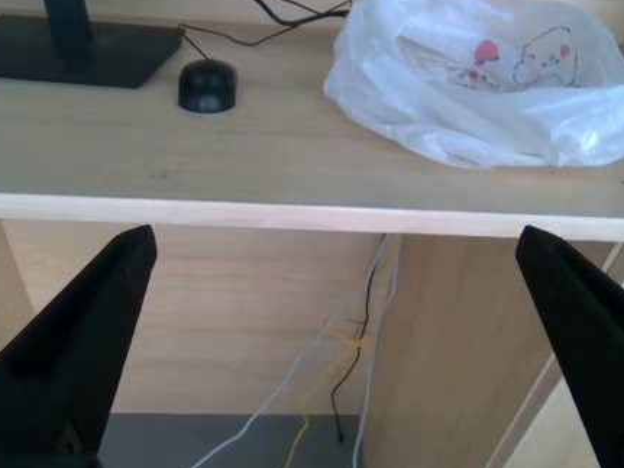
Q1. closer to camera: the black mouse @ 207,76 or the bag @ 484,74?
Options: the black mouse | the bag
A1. the black mouse

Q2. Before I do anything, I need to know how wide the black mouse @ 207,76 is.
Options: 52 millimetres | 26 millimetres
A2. 52 millimetres

